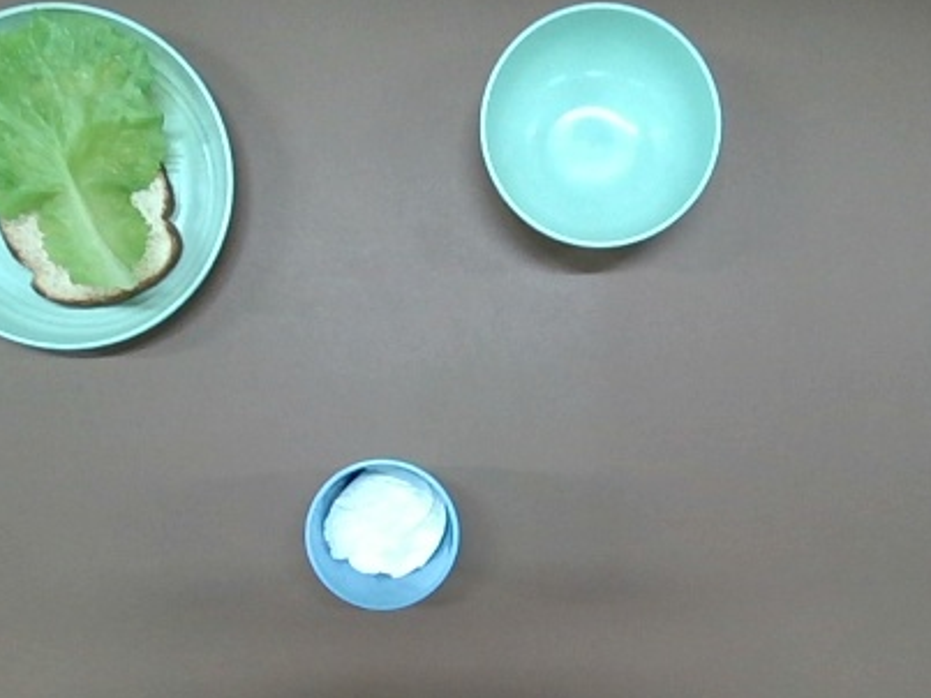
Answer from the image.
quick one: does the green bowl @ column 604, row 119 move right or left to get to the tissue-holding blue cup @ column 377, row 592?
left
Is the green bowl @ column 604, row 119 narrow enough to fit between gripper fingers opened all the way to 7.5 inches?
yes
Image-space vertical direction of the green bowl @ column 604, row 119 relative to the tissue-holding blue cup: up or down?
up
